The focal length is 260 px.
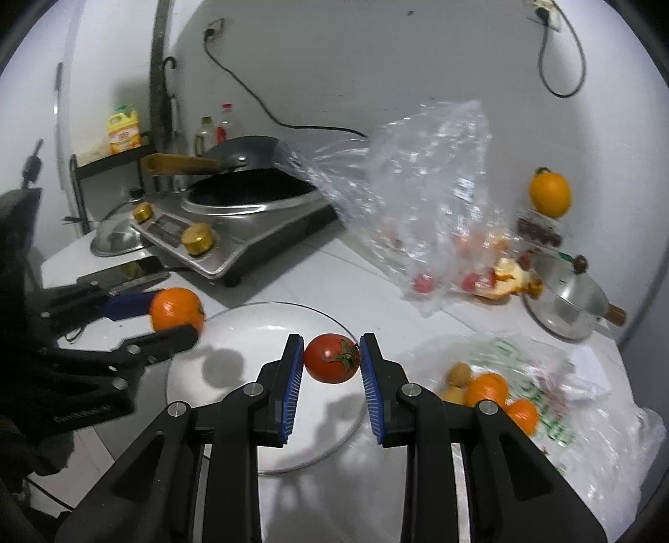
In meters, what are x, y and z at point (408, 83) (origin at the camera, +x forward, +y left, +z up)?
(0.456, -0.179, 0.439)

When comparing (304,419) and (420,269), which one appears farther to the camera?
(420,269)

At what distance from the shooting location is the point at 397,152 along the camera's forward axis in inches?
11.06

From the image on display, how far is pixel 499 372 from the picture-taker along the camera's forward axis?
0.657 feet

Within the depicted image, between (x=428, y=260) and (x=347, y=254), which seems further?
(x=347, y=254)

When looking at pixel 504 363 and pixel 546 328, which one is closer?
pixel 504 363

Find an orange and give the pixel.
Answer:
[550,194]

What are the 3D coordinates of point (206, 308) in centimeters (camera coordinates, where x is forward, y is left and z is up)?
(30.4, 16.0, -4.6)

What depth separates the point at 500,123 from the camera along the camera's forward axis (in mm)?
404

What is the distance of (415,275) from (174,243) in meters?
0.335

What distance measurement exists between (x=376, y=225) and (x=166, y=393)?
34.6 cm

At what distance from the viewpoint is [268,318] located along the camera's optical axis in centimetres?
26.5

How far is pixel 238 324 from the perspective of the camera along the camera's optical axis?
0.840 feet

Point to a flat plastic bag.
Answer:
(586,418)

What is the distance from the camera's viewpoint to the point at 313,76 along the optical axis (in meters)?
0.536

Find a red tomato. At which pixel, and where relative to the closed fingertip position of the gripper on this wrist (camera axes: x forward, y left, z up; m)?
(331, 357), offset (-0.016, 0.001, -0.002)

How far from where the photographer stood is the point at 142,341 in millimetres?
117

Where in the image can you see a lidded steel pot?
[573, 301]

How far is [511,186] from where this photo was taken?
1.502 ft

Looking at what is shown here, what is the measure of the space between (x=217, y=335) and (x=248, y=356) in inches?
1.58

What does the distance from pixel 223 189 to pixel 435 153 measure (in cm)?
33.8
